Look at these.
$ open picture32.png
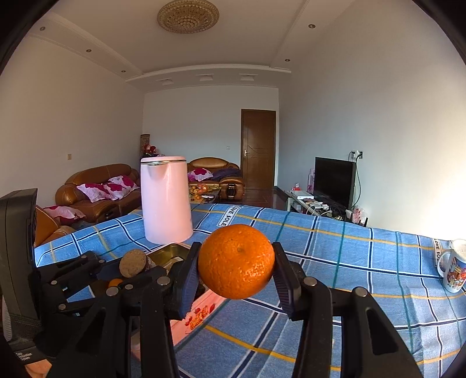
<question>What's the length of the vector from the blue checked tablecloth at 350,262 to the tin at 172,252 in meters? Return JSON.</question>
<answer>{"answer_m": 0.38}</answer>
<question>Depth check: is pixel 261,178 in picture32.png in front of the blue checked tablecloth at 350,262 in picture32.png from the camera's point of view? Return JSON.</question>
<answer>{"answer": false}</answer>
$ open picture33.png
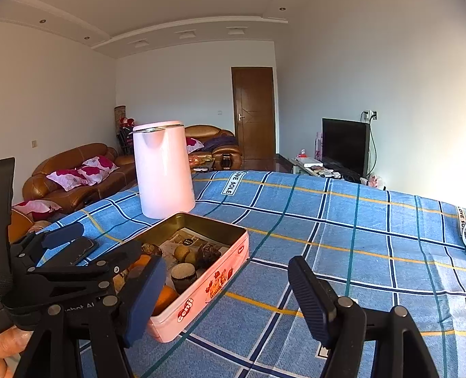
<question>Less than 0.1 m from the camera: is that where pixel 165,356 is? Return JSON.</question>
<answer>{"answer": false}</answer>
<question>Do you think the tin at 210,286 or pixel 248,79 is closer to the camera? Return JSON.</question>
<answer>{"answer": "tin at 210,286"}</answer>
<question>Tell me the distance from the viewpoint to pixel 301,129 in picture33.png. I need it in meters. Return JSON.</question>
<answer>{"answer_m": 3.14}</answer>
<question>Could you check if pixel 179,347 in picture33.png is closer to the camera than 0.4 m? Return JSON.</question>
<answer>{"answer": true}</answer>
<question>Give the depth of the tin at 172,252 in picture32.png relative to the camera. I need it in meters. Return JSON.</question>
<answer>{"answer_m": 0.34}</answer>
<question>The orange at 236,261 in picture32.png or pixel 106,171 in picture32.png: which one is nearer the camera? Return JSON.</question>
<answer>{"answer": "orange at 236,261 in picture32.png"}</answer>
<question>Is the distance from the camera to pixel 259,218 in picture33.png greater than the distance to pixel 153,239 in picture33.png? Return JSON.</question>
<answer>{"answer": true}</answer>
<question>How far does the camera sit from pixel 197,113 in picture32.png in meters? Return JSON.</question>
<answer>{"answer_m": 3.97}</answer>
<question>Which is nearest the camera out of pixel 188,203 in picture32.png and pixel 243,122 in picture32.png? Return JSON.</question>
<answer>{"answer": "pixel 188,203 in picture32.png"}</answer>
